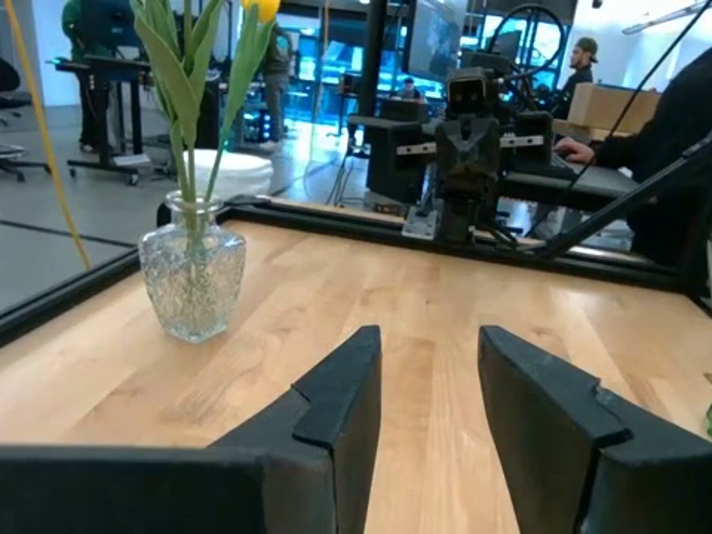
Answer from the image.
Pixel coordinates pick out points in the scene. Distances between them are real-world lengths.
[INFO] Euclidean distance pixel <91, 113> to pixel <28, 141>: 0.75 m.
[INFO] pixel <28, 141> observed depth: 5.01 m.
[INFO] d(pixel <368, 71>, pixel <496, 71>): 0.73 m.
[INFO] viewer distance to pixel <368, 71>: 1.28 m.
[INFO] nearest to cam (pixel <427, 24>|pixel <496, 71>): Pixel <496, 71>.
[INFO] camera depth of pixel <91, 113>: 4.85 m.
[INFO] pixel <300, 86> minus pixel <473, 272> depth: 4.48 m.
